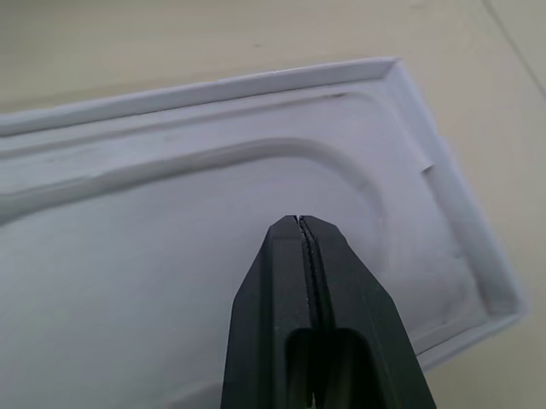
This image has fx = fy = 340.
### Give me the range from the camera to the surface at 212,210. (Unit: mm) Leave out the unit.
102

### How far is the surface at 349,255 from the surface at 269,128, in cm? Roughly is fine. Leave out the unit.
6

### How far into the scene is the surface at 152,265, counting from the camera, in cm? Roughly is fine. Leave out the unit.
9

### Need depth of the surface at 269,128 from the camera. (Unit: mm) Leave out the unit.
112

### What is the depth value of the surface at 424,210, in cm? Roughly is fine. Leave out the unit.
12

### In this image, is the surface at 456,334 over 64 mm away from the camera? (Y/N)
Y

